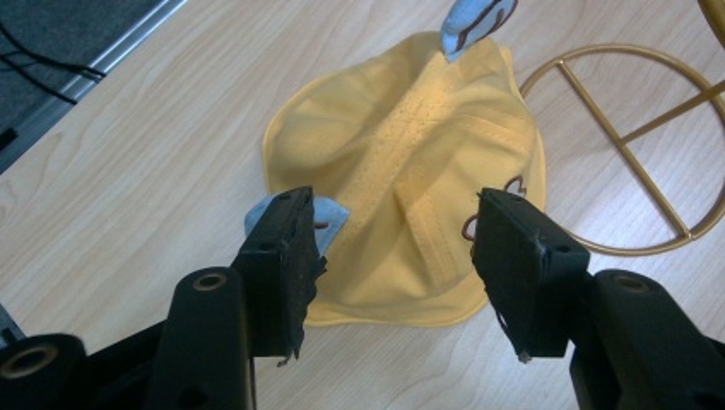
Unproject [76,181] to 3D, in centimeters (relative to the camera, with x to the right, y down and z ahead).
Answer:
(-23.2, -1.8, 29.9)

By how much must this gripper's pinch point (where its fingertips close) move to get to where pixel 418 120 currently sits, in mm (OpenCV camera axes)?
(11, -39, 31)

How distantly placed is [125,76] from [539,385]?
0.400m

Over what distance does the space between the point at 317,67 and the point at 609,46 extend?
0.743 ft

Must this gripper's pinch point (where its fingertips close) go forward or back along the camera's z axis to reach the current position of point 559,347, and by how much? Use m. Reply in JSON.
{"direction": "back", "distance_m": 0.034}

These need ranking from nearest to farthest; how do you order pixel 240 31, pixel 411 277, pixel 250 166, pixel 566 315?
pixel 566 315, pixel 411 277, pixel 250 166, pixel 240 31

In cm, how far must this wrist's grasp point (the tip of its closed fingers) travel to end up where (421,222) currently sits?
6.2

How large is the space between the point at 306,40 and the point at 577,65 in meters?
0.214

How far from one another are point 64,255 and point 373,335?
24.9cm

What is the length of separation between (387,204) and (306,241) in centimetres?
7.4

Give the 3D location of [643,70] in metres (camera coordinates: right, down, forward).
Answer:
(0.214, -0.101, 0.277)

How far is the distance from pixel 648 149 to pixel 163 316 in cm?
37.6

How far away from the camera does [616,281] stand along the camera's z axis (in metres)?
0.069

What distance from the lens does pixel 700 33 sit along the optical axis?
0.913ft

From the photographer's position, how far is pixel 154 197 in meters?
0.291

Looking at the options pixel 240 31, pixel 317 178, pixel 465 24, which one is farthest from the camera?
pixel 240 31

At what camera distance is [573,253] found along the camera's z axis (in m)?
0.072

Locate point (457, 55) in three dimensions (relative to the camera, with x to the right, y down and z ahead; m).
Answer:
(0.041, -0.064, 0.157)

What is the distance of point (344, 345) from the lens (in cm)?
25.9

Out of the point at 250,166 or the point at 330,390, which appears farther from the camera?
the point at 250,166

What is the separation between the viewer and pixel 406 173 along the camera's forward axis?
0.544 feet

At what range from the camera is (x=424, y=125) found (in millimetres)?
144

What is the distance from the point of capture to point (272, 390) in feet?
0.844

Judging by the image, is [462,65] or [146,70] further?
[146,70]

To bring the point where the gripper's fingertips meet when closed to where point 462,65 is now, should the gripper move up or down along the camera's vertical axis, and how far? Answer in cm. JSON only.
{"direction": "up", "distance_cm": 6.6}

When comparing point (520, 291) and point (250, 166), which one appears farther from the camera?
point (250, 166)

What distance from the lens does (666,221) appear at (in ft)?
0.838
